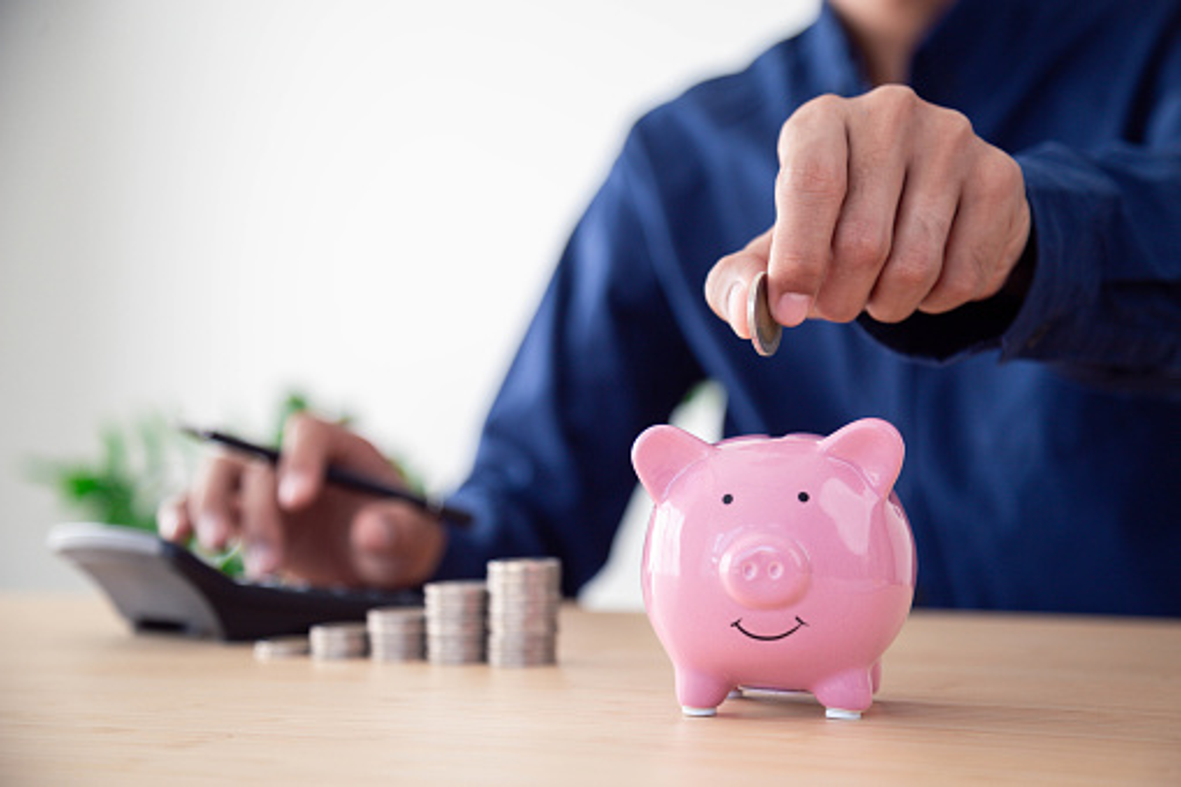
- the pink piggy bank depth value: 22 inches
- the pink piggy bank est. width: 3 inches
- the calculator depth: 30 inches
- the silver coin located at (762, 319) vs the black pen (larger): the black pen
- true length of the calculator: 6 inches
